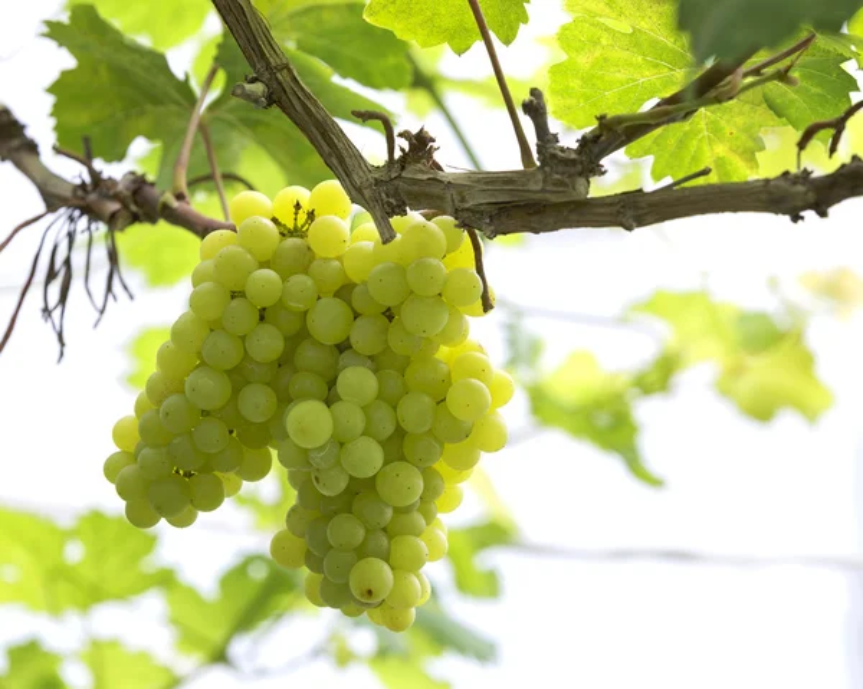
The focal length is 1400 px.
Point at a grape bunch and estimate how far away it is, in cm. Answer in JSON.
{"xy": [324, 391], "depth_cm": 53.8}
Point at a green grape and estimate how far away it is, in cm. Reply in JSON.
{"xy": [309, 423], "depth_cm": 51.5}
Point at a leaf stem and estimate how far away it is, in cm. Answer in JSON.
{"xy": [190, 137], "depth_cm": 68.8}
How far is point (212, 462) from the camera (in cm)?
55.2
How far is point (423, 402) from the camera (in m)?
0.534
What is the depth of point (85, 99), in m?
0.733
